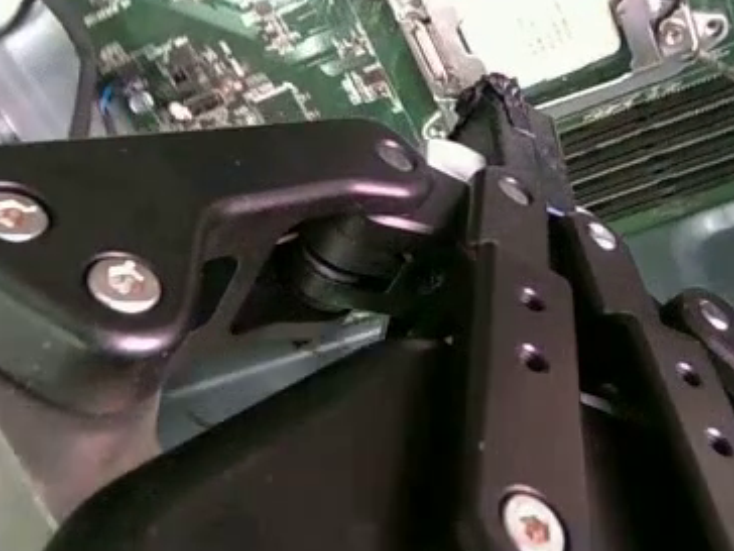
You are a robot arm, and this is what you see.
What distance is the point at column 718, row 1 from the camera at in cm? Answer: 22.7
What distance is the point at column 325, row 505 from the camera at in cm? Answer: 7.0
What distance is the point at column 374, row 285 from the camera at in cm? Answer: 11.6
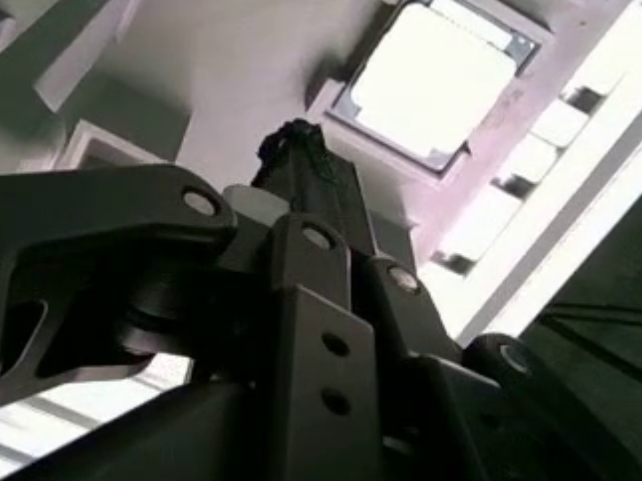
What distance is the point at column 407, row 450 from the camera at in cm? Answer: 9.8
What distance is the point at column 220, row 246 from the camera at in cm? Answer: 11.4
What distance is the point at column 290, row 442 from the camera at in cm? Answer: 7.7
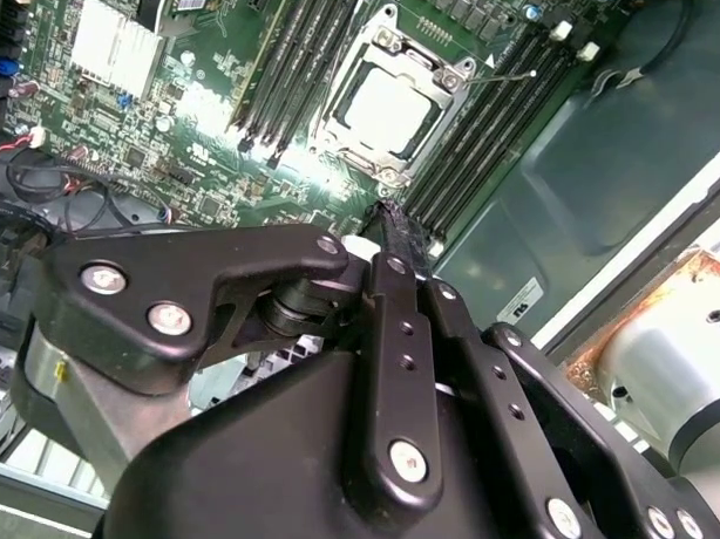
What distance is the point at column 321, row 53 from the camera at in cm? Answer: 27.8
What distance is the point at column 638, row 137 from the camera at in cm? Answer: 21.5
What distance is the point at column 69, row 364 from the camera at in cm? Answer: 7.1
